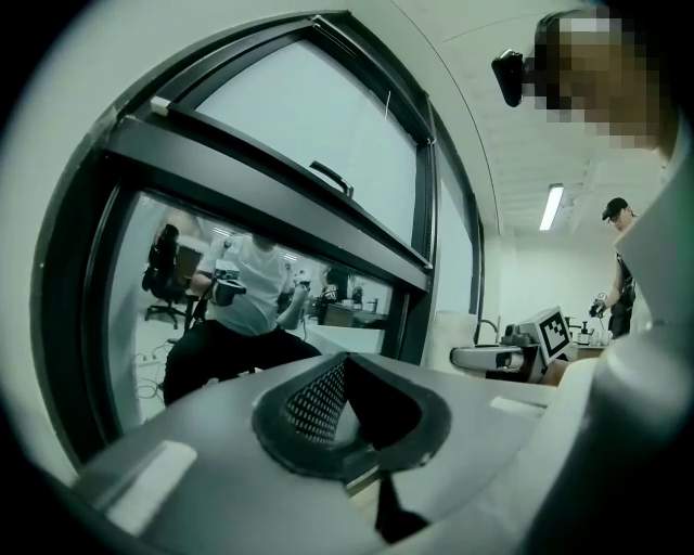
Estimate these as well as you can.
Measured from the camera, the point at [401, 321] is 65.6 cm away.
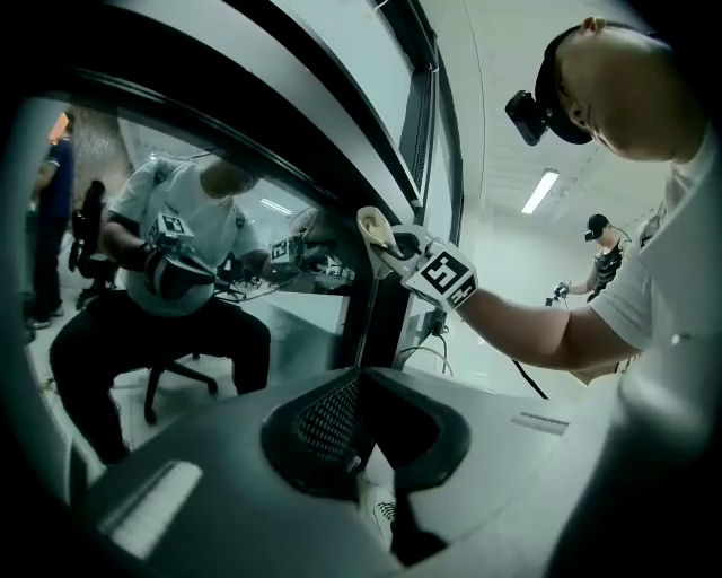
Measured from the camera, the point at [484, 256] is 252.2 cm away.
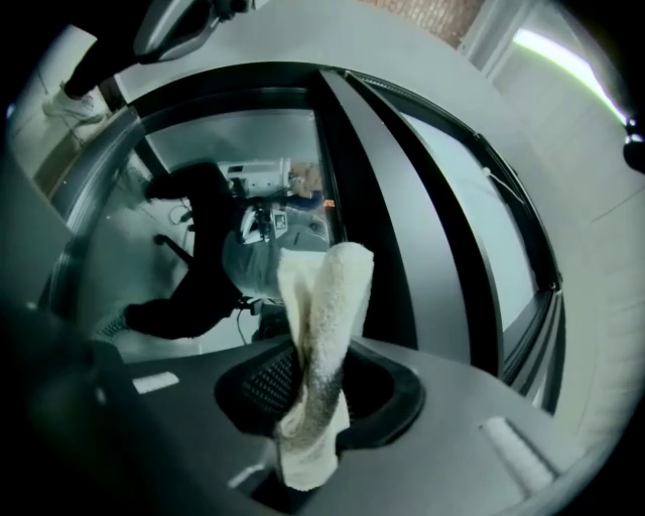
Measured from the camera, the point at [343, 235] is 19.5 cm away.
